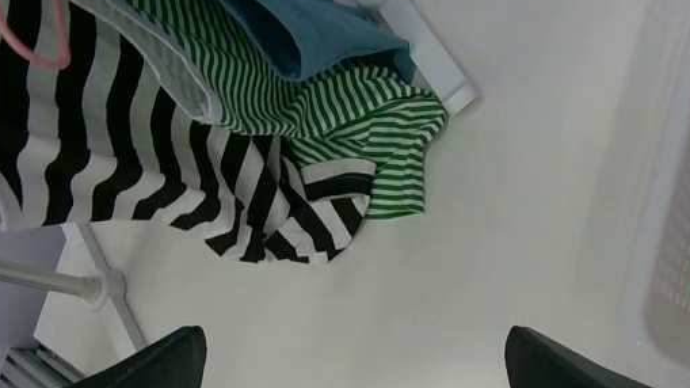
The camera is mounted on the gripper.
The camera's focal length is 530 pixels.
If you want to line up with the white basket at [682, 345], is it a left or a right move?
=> Right.
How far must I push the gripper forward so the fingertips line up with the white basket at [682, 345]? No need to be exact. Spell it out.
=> Eight centimetres.
